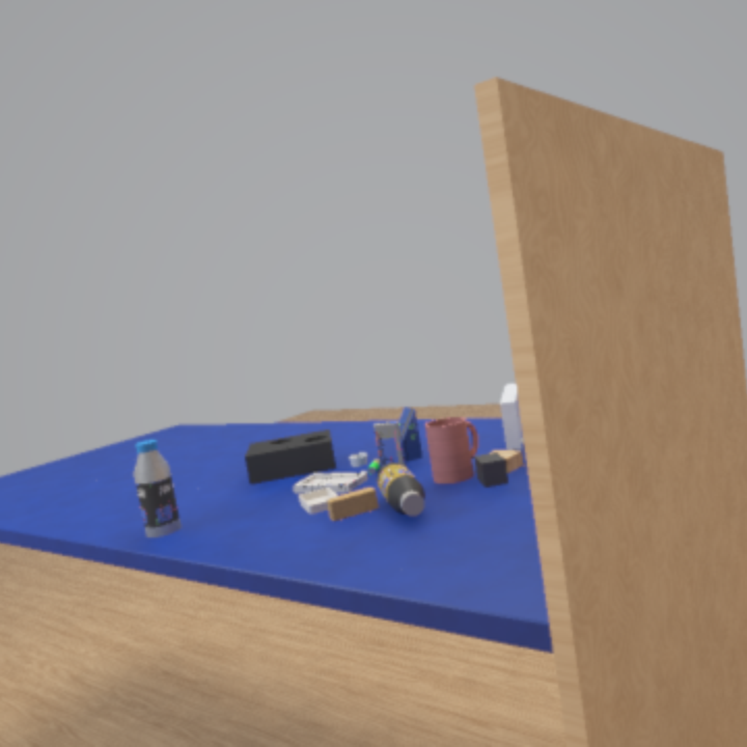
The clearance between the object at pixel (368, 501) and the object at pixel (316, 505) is 0.043 m.
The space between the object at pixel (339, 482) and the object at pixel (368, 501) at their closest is 0.105 m.
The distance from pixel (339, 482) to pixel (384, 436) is 0.114 m.
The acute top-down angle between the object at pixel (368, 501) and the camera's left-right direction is 22°.
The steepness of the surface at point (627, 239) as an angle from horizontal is 90°.
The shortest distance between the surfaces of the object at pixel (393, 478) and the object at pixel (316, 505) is 0.061 m.
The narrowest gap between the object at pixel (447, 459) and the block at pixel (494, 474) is 0.016 m.
